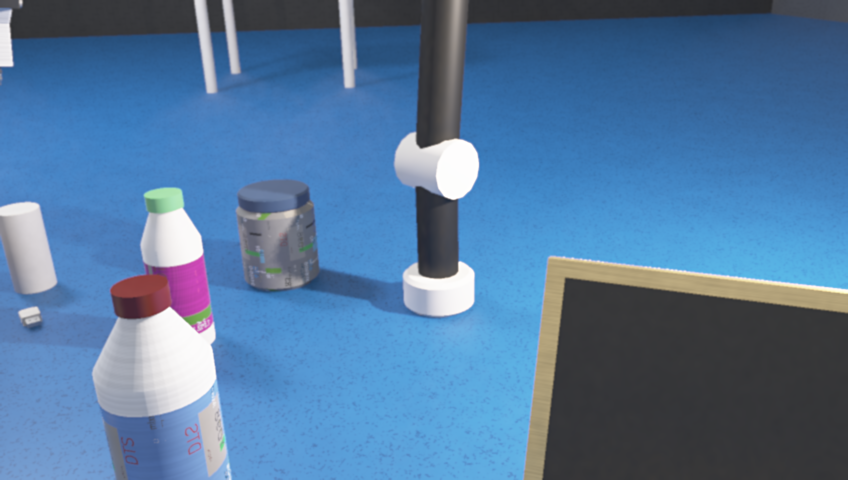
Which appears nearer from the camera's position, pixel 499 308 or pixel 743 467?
pixel 743 467

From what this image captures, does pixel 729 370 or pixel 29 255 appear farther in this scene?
pixel 29 255

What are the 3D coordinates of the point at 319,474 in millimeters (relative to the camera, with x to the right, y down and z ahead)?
(-70, 156, 474)

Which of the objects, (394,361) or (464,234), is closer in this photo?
(394,361)

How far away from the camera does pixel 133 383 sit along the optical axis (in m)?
0.377

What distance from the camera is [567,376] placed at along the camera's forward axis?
1.094 feet

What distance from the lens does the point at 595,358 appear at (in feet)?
1.080

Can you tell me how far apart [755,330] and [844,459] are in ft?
0.202

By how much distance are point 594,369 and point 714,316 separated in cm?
5.8

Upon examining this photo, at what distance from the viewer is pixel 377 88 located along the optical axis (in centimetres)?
195.3

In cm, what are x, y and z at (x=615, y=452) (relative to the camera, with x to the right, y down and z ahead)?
(8.8, 9.7, 32.5)

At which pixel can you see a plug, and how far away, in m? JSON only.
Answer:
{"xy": [30, 317], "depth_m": 0.686}

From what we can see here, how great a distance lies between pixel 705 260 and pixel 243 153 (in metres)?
0.845

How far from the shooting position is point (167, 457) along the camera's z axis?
394 millimetres

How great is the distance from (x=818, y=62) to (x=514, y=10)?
201.1 centimetres

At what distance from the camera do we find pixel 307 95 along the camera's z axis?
187.7cm

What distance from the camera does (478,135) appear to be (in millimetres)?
1390

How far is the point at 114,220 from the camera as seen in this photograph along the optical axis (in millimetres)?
972
